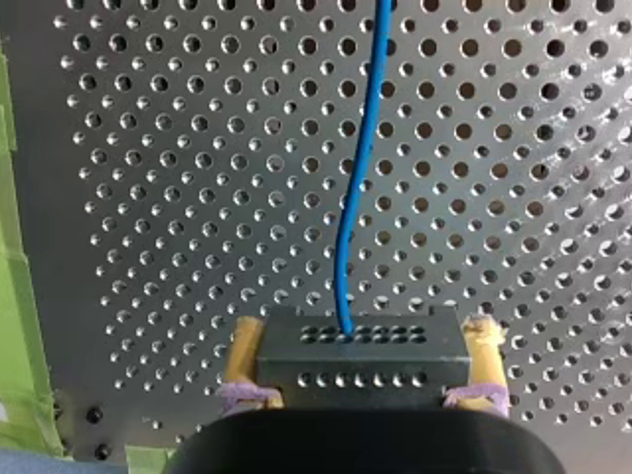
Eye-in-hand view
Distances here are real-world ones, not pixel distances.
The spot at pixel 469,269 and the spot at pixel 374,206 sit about 6.4 centimeters from each other.
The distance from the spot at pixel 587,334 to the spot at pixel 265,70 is 23.0 centimeters.
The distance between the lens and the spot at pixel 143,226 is 35.8 centimeters.
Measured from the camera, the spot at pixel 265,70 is 31.2 centimeters away.
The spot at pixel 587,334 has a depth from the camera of 32.9 centimeters.
